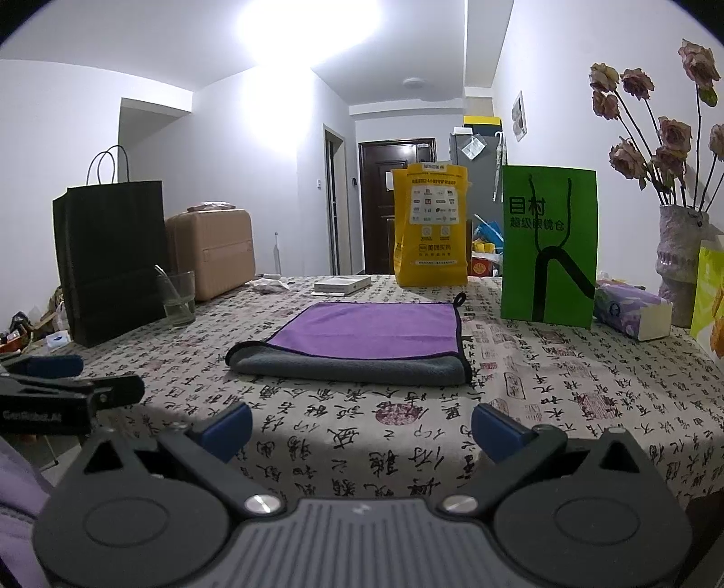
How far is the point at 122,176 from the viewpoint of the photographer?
3.287 meters

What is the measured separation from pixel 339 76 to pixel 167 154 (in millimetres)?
2259

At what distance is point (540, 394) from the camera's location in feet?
1.022

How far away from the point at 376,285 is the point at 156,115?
3922mm

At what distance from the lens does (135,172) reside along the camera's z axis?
326.1 centimetres

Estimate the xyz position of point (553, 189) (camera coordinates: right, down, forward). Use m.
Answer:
(0.309, -0.223, 0.456)

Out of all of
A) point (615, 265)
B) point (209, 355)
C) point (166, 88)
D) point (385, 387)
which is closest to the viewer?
point (385, 387)

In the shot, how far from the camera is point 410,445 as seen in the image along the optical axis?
0.845 feet

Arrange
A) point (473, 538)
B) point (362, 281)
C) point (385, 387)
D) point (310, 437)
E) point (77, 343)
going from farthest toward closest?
1. point (362, 281)
2. point (77, 343)
3. point (385, 387)
4. point (310, 437)
5. point (473, 538)

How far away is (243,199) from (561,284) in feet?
10.721

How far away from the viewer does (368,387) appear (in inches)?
14.00

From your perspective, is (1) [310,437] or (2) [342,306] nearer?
(1) [310,437]

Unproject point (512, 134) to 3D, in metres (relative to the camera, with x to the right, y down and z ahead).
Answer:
(1.294, -1.678, 2.396)

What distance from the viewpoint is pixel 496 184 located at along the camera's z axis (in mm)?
2927

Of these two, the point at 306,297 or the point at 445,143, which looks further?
the point at 445,143

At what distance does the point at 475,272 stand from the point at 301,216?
179.7 cm

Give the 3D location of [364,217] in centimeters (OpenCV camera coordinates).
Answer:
(0.4, -166.1, 498.9)

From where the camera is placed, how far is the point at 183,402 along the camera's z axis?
331mm

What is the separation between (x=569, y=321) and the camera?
50.0 centimetres

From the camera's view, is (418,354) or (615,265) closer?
(418,354)

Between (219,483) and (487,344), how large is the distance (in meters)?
0.442

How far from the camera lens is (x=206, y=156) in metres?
3.034

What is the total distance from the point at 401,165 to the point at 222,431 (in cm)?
518.2
